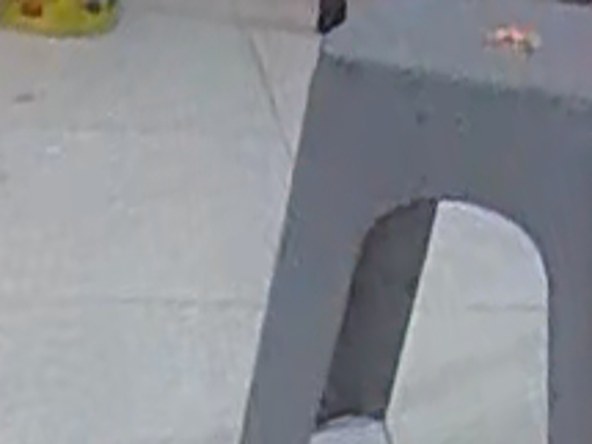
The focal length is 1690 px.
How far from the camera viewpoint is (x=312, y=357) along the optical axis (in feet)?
4.82

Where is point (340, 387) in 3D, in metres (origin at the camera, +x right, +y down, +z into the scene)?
(0.043, 0.160, 1.632)

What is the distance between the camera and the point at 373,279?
149.7cm

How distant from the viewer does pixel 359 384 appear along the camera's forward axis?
64.31 inches

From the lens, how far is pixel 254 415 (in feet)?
4.96

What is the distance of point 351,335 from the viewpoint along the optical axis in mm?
1574

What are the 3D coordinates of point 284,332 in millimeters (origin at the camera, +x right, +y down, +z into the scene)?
(-10, 97, 1480)

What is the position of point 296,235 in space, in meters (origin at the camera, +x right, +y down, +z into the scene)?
(0.000, 0.012, 1.443)

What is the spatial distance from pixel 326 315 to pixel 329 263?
52mm

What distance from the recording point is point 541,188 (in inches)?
61.33

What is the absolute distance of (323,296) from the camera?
4.771ft

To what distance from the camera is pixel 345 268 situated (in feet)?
4.74

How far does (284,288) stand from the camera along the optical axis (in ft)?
4.86
